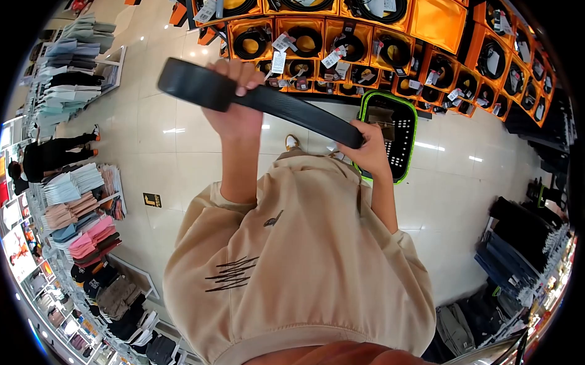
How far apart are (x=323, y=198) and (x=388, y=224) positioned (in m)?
0.16

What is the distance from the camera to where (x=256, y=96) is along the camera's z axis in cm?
23.4

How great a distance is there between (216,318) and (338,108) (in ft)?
4.70

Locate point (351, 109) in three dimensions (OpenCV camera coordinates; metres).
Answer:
(0.440, -0.542, 1.305)

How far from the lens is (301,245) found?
25.0 cm

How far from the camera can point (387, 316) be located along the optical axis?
0.595 feet

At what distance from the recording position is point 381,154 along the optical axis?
12.62 inches

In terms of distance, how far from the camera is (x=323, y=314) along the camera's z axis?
17.2cm

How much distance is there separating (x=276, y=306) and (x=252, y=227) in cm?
13.9

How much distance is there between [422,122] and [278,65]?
4.654ft

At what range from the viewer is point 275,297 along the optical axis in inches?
6.98

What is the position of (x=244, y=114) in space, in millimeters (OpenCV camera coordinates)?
(-64, -92, 241)

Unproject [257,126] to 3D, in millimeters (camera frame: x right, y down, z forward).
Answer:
(-50, -80, 264)

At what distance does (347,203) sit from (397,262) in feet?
0.54

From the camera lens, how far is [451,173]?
1.33 m

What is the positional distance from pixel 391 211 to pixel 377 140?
6.40 inches

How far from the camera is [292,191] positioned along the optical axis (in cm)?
35.7

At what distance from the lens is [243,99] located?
23.0 centimetres
